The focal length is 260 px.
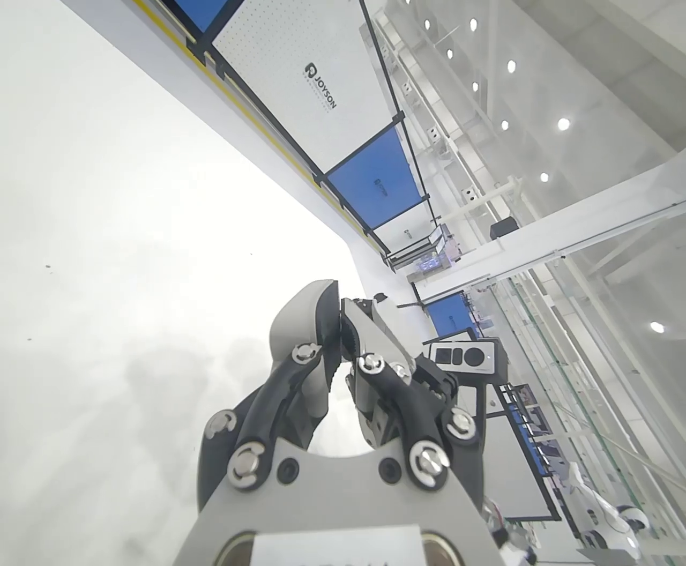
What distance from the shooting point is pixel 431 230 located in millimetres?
4013

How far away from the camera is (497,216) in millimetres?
4386

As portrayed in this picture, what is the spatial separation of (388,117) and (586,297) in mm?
4453

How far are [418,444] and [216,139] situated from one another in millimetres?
476

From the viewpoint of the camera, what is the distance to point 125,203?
0.711ft

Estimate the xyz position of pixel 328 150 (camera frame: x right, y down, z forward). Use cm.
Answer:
(-11.9, -147.2, 237.0)

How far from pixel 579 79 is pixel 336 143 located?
10.776ft

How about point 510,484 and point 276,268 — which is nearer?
point 276,268

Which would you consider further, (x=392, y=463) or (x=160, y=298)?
(x=160, y=298)

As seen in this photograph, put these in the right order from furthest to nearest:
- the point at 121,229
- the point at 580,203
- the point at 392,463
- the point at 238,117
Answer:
1. the point at 580,203
2. the point at 238,117
3. the point at 121,229
4. the point at 392,463

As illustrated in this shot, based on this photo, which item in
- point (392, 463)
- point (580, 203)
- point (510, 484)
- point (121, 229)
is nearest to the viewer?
point (392, 463)

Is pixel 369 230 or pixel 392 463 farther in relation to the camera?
pixel 369 230

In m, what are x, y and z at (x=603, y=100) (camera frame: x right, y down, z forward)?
(3.130, -2.377, 2.720)

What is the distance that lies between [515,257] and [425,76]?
4.033 meters

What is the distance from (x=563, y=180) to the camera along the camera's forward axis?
3.606 m

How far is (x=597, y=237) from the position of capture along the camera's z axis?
2.850 m

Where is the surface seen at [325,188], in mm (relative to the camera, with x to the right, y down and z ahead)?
(-178, -1294, 2801)

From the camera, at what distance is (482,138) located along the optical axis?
4.569 metres

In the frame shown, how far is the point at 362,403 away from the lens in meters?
0.093

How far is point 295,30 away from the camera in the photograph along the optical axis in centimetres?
155.8

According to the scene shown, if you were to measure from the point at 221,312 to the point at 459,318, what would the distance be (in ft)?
15.150

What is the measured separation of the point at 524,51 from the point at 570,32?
66.8 centimetres

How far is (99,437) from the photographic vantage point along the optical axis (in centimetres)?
14.5
